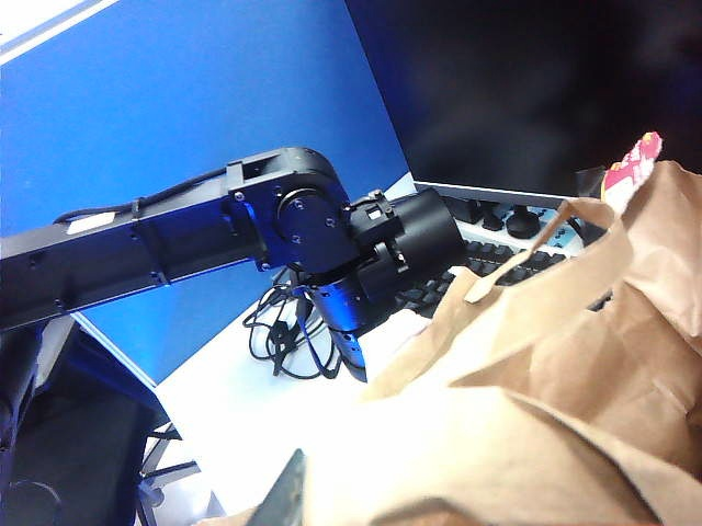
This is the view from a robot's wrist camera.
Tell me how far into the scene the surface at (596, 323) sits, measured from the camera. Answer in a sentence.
The surface at (596, 323) lies at roughly 322 mm from the camera.
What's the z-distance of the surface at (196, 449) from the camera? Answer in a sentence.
The surface at (196, 449) appears at a camera distance of 619 mm.
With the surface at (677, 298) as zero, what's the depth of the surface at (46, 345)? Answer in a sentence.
Behind the surface at (677, 298), at a greater camera distance, sits the surface at (46, 345), by 618 mm.
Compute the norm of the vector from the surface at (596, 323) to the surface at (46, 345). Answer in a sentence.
Measured point to point, the surface at (596, 323) and the surface at (46, 345) are 947 mm apart.
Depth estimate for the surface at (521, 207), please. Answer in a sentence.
The z-distance from the camera to the surface at (521, 207) is 610 mm.
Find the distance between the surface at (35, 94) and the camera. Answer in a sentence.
The estimated depth of the surface at (35, 94) from the camera is 545 mm.
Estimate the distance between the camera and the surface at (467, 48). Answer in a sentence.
From the lens, the surface at (467, 48) is about 421 mm away.
